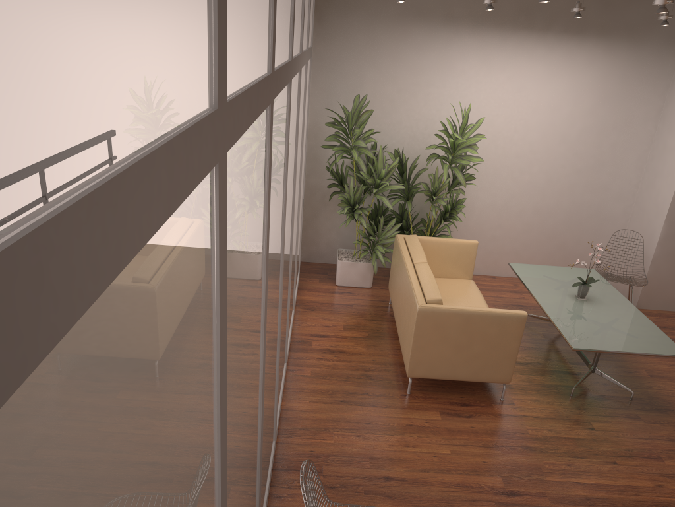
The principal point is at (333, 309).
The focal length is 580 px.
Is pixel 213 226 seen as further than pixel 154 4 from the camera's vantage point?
Yes

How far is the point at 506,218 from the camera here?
7.09m

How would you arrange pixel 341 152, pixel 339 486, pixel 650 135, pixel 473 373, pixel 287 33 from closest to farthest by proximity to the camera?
1. pixel 287 33
2. pixel 339 486
3. pixel 473 373
4. pixel 341 152
5. pixel 650 135

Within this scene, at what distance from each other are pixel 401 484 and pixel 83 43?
366 centimetres

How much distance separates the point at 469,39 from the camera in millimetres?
6235

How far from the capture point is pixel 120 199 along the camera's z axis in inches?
23.1

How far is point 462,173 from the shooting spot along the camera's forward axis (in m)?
6.02

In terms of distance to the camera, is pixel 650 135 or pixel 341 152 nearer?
pixel 341 152

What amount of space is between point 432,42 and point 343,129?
144 centimetres

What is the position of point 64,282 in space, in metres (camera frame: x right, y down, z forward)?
(-0.22, -0.02, 0.47)

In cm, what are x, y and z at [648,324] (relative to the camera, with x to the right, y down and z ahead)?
(275, 12, 506)

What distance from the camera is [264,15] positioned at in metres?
1.73

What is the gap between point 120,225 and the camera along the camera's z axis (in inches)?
23.3

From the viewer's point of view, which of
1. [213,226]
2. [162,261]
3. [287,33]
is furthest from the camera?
[287,33]

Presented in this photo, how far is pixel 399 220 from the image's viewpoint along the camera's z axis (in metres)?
6.68

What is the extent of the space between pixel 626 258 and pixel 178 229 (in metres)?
6.74

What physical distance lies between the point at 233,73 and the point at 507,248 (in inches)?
254

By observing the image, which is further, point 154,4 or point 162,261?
point 162,261

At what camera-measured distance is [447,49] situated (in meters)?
6.27

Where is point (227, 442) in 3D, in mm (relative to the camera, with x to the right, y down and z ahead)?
(-277, 344, 1514)

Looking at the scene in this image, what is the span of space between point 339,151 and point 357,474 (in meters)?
3.65

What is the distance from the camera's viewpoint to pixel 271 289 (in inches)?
109

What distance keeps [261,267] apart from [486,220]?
5.44 m
